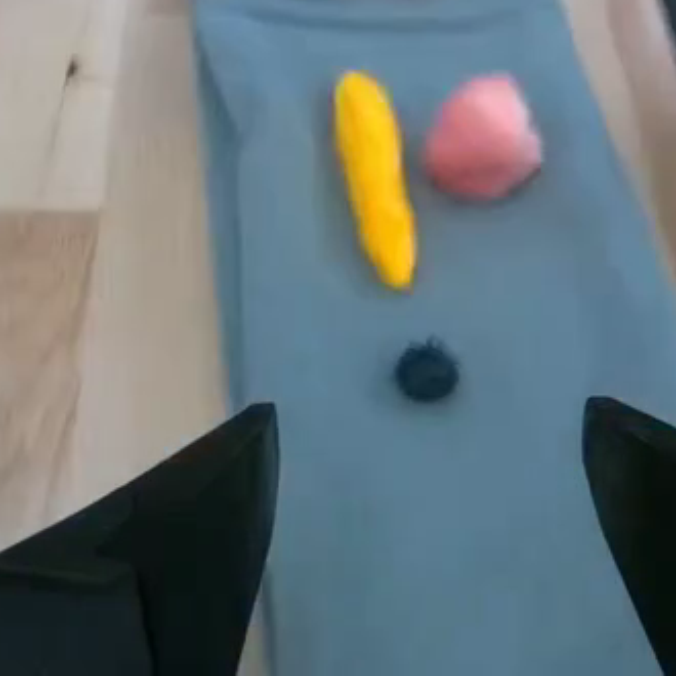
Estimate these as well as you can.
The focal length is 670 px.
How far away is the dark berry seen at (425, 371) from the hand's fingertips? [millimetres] About 50 millimetres.
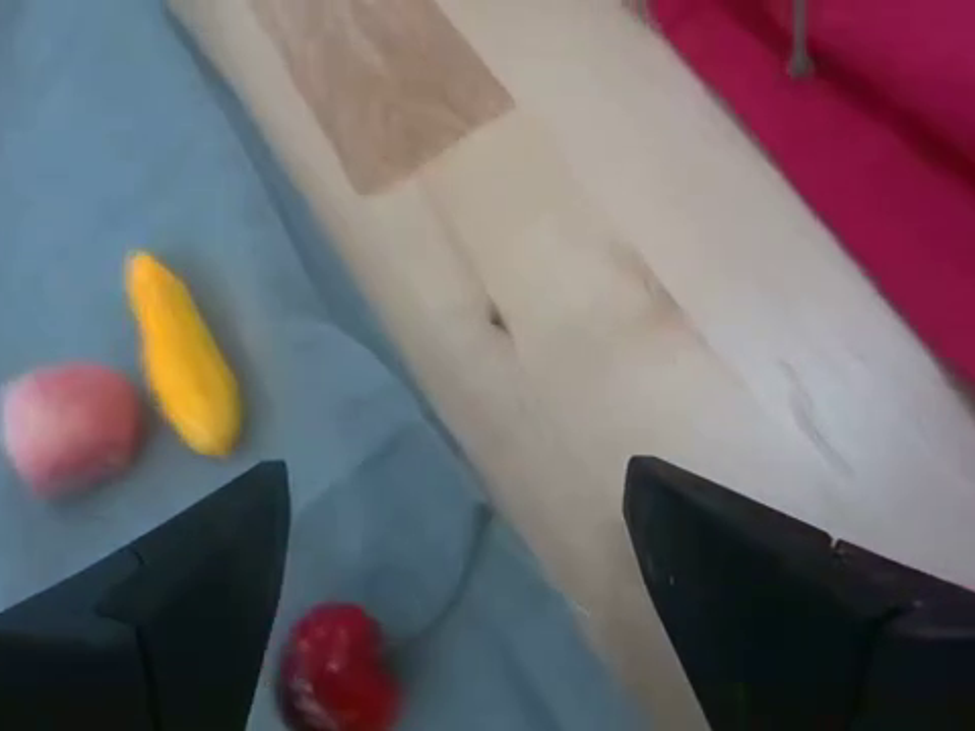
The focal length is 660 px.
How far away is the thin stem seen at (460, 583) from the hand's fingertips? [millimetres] About 25 millimetres.
